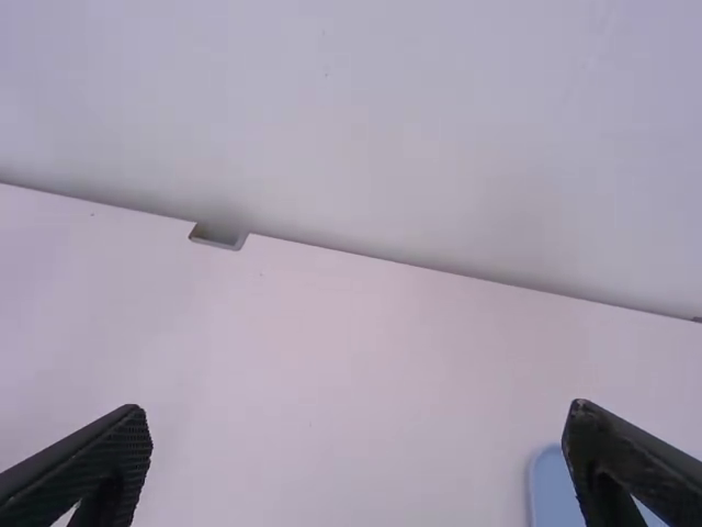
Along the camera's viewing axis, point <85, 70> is 42.3 centimeters out.
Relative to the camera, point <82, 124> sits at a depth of 47.4 centimeters.
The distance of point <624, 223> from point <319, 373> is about 33.3 centimeters.
